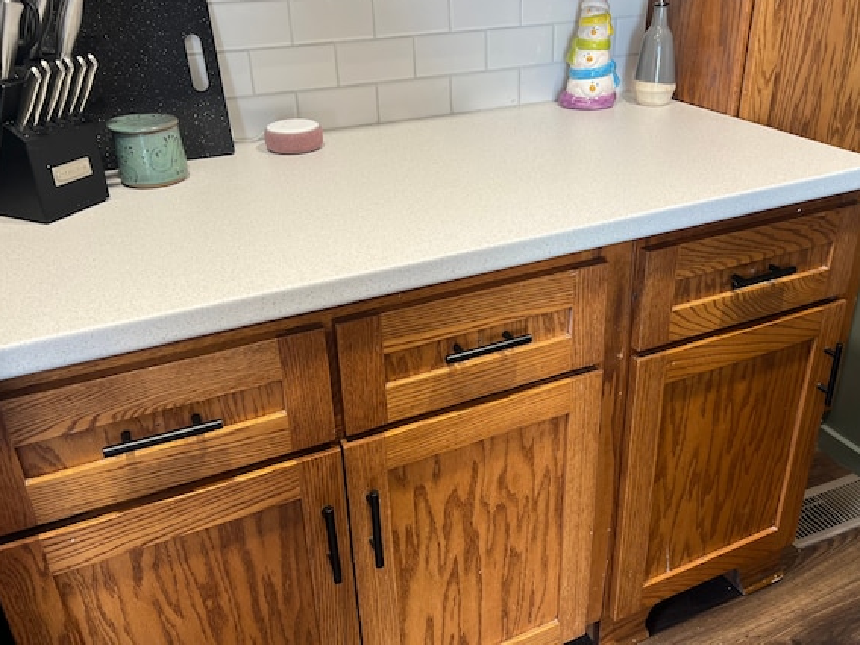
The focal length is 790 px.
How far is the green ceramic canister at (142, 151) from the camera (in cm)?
121.0
